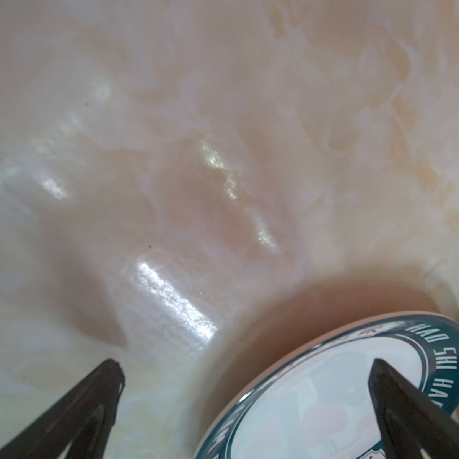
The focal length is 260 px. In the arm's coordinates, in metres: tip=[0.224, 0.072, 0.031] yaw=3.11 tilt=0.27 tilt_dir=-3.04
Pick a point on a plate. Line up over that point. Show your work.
Plate: at (301, 412)
Going straight down, the gripper lands at: (227, 323)
Error right in the image ≈ 0.042 m
Error up in the image ≈ -0.074 m
Image right, in the arm's axes = (cos(yaw), sin(yaw)) = (cos(3.11), sin(3.11)) = (-1.000, 0.032)
Image up, in the arm's axes = (-sin(yaw), cos(yaw)) = (-0.032, -1.000)
Move = error right · image right + error up · image up = 0.042 · (-1.000, 0.032) + (-0.074) · (-0.032, -1.000) = (-0.040, 0.075) m
Goal = tip + move = (0.224, 0.072) + (-0.040, 0.075) = (0.184, 0.147) m
Distance to move = √((-0.040)² + 0.075²) = 0.085 m
Lined up before moving (within 0.02 m)? 0.085 ≥ 0.02, so no
